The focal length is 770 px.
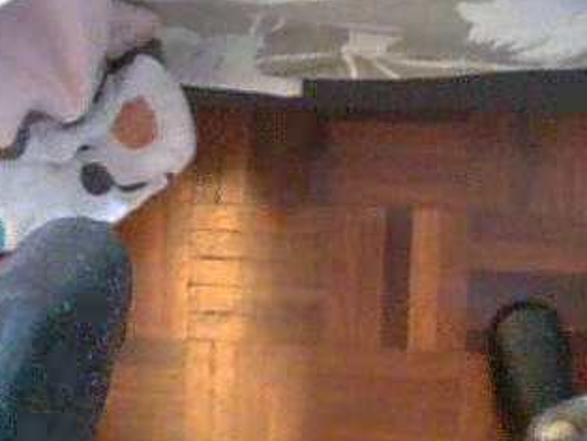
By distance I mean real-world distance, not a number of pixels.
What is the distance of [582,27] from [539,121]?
0.292 meters

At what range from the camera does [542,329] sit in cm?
64.7

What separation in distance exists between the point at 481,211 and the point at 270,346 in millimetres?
224

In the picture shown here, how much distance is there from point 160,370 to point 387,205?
258 mm

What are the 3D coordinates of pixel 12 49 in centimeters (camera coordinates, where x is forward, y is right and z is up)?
(27.4, -10.2, 6.2)

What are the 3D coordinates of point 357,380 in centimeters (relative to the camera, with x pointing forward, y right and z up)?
(67.1, 5.7, -14.4)

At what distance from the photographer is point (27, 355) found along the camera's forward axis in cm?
6.9

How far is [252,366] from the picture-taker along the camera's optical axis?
68.2cm

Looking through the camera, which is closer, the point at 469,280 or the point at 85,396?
the point at 85,396

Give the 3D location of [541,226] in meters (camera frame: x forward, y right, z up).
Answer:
(0.652, 0.218, -0.005)

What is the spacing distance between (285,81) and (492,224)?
27.7 cm

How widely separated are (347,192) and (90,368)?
1.941 ft

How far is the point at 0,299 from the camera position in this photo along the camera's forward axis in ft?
0.249

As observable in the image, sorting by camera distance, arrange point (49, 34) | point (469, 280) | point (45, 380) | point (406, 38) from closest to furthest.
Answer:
1. point (45, 380)
2. point (49, 34)
3. point (406, 38)
4. point (469, 280)

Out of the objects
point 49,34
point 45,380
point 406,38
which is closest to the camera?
point 45,380

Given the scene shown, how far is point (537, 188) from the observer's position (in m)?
0.654

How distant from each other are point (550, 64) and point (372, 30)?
106 mm

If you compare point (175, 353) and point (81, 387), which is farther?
point (175, 353)

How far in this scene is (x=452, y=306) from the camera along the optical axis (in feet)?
2.167

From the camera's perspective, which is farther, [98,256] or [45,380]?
[98,256]

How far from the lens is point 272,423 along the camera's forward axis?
2.227ft

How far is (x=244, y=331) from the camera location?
26.90 inches

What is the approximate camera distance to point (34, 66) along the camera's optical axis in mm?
289
